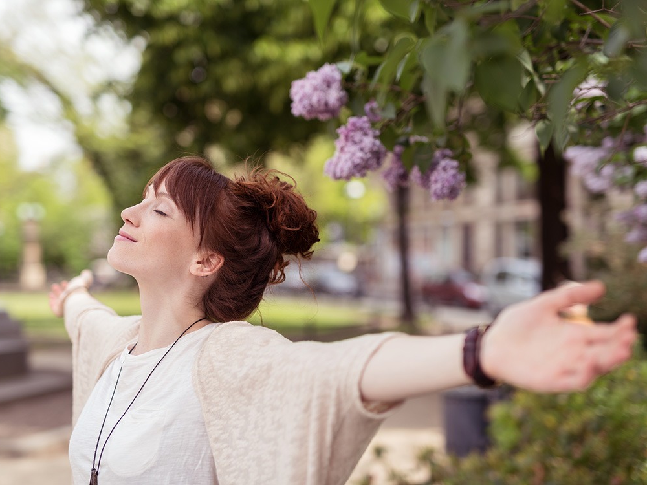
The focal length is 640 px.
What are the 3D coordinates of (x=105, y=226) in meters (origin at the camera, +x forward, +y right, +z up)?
(40.47, -13.76, 1.04)

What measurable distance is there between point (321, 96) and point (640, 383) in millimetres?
2705

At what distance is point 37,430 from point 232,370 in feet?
21.9

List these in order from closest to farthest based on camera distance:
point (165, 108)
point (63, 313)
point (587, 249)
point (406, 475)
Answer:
point (63, 313)
point (406, 475)
point (587, 249)
point (165, 108)

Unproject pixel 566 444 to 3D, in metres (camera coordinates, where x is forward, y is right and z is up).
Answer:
(3.30, 1.25, -1.04)

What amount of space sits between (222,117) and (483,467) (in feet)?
23.9

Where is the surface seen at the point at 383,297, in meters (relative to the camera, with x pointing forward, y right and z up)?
(29.41, 2.78, -2.51)

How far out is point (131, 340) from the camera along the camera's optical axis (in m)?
1.84

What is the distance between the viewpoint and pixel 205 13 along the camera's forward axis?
829 centimetres

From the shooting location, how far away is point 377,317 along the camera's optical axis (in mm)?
18972

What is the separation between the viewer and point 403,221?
16.4 meters

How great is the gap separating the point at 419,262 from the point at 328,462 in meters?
37.3

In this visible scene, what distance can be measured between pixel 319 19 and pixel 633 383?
323 centimetres

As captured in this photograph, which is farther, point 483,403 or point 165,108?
point 165,108

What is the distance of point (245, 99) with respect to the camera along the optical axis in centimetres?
943

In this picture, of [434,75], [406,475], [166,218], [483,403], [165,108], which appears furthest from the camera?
[165,108]

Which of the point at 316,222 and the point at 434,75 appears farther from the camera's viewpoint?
the point at 316,222

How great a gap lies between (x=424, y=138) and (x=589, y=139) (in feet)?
1.67

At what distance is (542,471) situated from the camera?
318 centimetres

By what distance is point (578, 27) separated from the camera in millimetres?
1731

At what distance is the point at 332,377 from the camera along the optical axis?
1.09m

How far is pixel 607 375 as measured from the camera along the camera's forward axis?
3.81 m

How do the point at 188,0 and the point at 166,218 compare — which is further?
the point at 188,0
